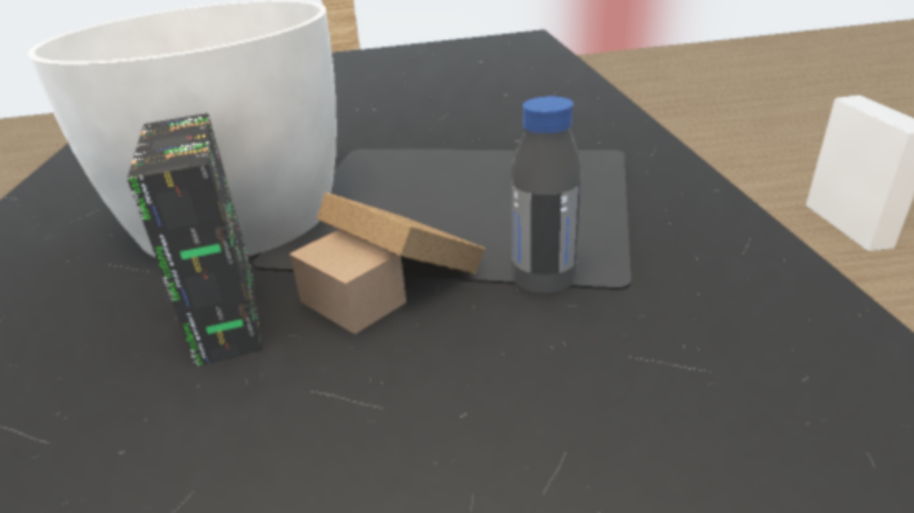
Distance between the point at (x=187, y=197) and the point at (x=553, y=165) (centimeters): 21.6 centimeters
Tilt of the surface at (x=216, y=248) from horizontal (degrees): 90°
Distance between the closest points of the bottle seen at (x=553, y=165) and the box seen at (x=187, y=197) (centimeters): 18.1 centimeters
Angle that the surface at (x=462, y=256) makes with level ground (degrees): 90°
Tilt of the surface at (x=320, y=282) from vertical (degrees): 0°
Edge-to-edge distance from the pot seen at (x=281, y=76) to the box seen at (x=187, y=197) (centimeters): 0.7 centimeters
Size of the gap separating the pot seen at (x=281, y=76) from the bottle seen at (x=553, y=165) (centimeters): 17.0 centimeters
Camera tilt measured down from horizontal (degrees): 30°
